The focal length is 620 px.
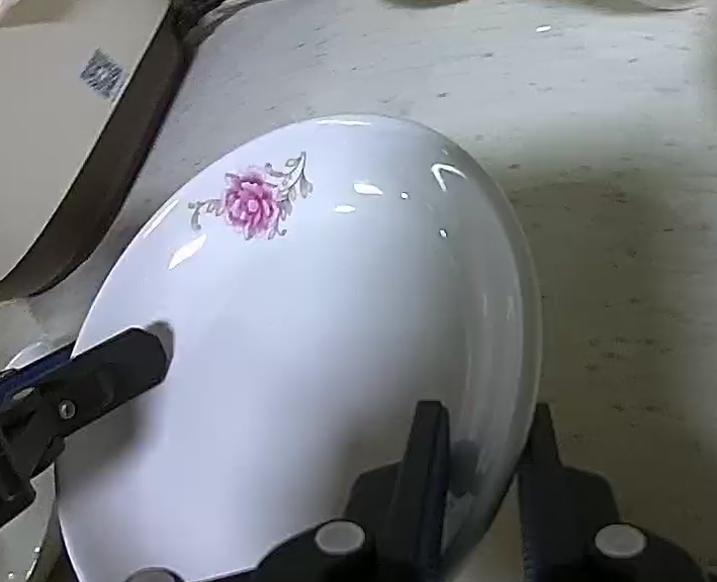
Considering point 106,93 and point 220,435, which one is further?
point 106,93

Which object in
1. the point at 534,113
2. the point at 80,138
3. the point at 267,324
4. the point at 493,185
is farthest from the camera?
the point at 80,138

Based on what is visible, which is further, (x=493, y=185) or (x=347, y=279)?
(x=347, y=279)

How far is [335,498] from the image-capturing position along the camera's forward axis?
14.9 centimetres

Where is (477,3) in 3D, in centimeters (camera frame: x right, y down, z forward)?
(5.2, -13.7, 26.9)

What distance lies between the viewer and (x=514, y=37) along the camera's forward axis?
0.801ft

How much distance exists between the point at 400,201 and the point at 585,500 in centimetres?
9.6

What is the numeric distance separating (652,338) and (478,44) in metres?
0.160

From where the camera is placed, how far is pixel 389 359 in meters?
0.154

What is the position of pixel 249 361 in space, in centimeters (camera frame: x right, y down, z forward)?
(-3.2, 2.0, 17.7)

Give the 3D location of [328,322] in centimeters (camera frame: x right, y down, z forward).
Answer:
(-0.8, 0.9, 16.9)

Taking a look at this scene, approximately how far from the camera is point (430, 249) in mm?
152

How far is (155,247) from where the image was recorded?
19.0cm

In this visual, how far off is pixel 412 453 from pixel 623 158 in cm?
13.8

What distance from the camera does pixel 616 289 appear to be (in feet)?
0.557

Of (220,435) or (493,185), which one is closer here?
(493,185)

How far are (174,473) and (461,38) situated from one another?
0.706 ft

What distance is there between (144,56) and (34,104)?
0.088 meters

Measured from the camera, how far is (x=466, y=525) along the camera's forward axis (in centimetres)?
10.0

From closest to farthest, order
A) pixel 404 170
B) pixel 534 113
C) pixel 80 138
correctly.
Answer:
pixel 404 170 < pixel 534 113 < pixel 80 138

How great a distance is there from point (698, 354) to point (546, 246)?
0.062m

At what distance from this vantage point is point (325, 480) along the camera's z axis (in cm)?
15.2

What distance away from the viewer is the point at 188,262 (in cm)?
19.0
